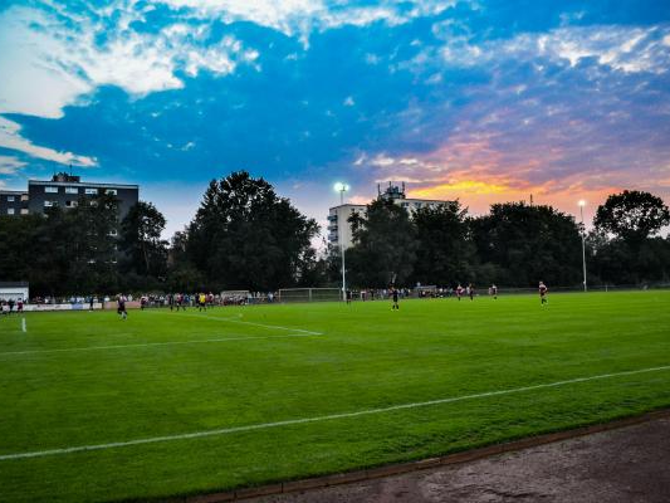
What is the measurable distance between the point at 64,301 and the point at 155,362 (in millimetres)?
56257

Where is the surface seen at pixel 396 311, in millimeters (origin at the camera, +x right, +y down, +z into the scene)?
(4719, 4601, 39340)

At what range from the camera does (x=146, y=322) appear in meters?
32.0

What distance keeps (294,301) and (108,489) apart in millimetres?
67261

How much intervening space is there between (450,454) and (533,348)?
33.3ft

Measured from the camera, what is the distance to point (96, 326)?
29.5 m

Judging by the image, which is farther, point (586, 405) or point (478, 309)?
point (478, 309)

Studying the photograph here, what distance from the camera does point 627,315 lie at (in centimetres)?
2753

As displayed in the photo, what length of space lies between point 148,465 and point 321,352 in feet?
32.7

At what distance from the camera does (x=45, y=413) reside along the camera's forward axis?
8.68 metres

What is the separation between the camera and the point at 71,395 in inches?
397

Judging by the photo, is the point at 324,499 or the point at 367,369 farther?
the point at 367,369

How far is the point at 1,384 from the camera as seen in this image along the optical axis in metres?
11.4

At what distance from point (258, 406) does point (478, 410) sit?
3707 millimetres

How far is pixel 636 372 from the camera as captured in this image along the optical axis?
11.2 m

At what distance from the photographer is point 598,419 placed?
769 centimetres

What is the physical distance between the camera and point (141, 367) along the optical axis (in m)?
13.6

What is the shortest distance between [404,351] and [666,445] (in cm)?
912

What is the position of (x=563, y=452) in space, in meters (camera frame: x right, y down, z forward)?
(2.87, 2.52, 6.49)

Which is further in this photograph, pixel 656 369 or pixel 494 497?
pixel 656 369

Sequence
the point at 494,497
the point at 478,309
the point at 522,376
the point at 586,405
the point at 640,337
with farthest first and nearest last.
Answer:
the point at 478,309
the point at 640,337
the point at 522,376
the point at 586,405
the point at 494,497

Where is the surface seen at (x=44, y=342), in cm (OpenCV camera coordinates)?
(-1189, 374, 2061)

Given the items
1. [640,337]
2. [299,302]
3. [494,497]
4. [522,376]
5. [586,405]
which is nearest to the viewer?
[494,497]
